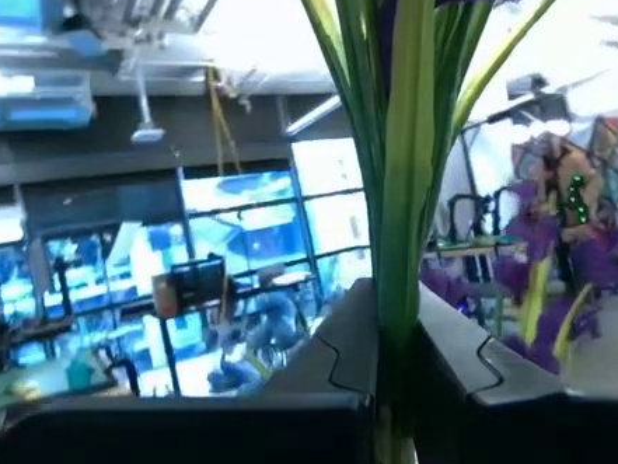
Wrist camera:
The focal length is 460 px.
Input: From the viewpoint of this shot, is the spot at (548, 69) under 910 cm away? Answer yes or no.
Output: yes
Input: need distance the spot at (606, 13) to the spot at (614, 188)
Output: Roughly 1772 mm in a straight line.
